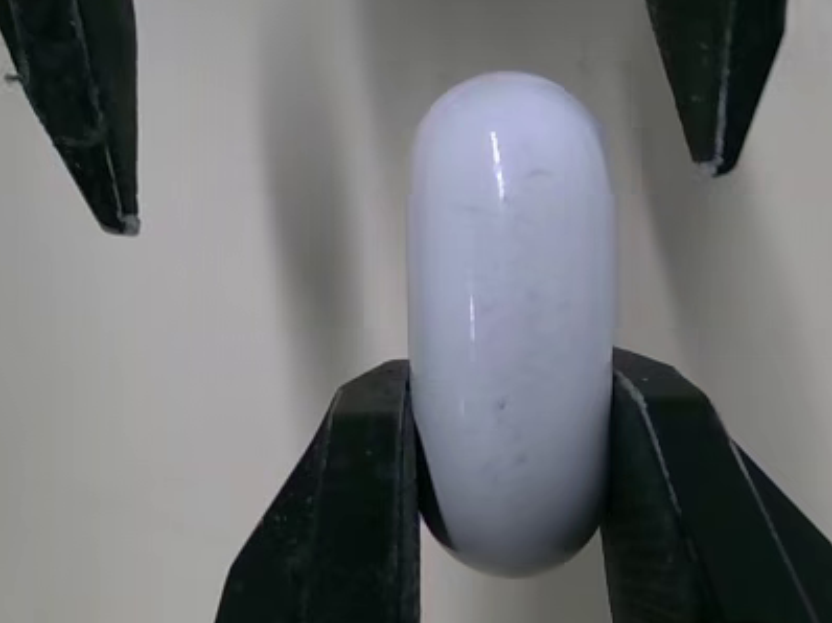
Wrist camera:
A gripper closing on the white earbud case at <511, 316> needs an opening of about 2 centimetres.
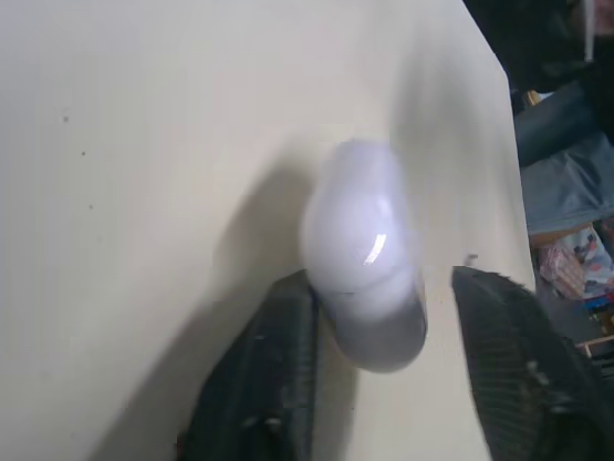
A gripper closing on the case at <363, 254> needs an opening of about 2 centimetres.
